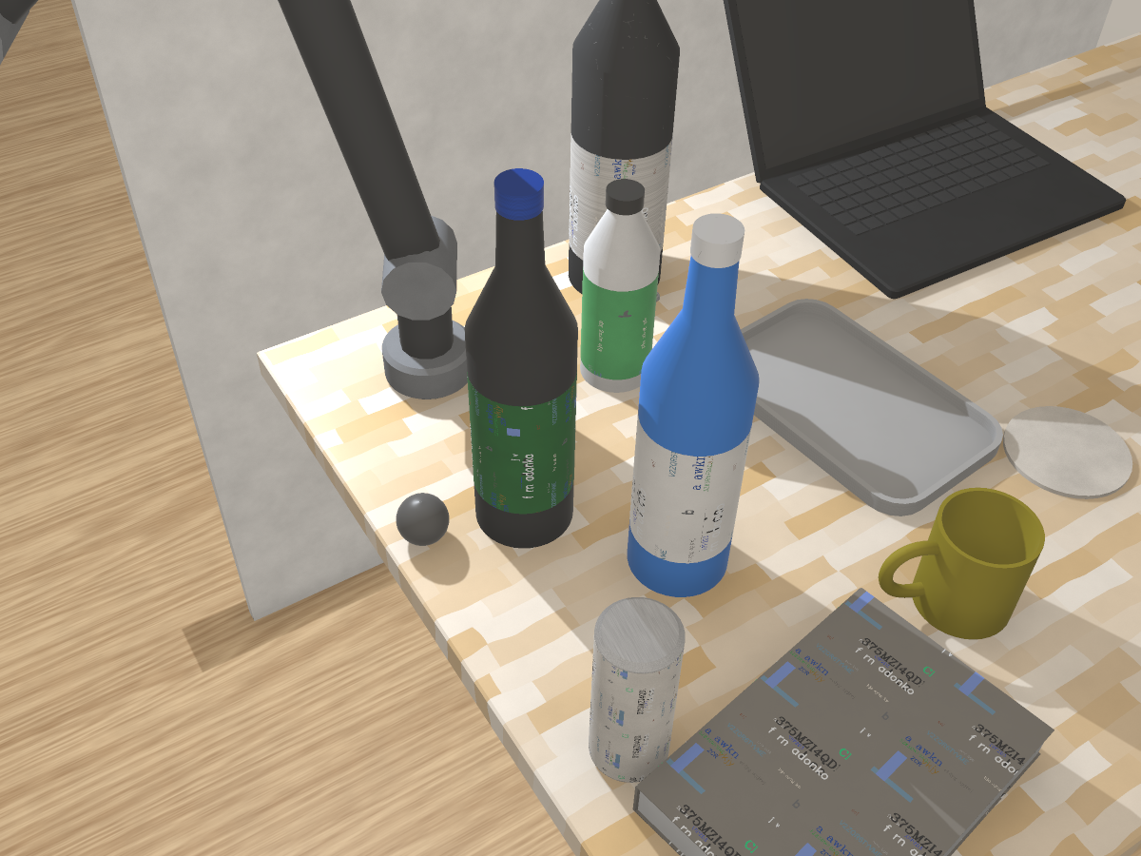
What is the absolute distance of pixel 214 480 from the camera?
1.61 meters

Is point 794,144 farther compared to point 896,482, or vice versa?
point 794,144

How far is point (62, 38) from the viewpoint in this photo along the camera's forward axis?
311.1 centimetres

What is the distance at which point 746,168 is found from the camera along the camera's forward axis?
5.921 ft

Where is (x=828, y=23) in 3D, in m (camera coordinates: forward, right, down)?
(1.238, 0.267, -0.418)

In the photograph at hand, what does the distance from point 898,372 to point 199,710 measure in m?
1.16

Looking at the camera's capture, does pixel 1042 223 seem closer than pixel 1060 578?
No

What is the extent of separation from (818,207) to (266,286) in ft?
2.19

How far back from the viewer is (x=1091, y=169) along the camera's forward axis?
1.29 m

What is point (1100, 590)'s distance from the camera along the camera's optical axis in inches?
35.01

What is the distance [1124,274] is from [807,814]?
27.45 inches

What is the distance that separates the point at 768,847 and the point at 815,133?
0.79 m

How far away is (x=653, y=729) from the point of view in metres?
0.73

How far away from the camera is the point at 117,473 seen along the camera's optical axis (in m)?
2.04

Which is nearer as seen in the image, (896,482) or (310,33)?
(310,33)

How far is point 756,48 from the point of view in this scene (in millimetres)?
1206

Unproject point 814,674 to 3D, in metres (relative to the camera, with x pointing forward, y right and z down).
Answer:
(0.797, 0.162, 0.164)
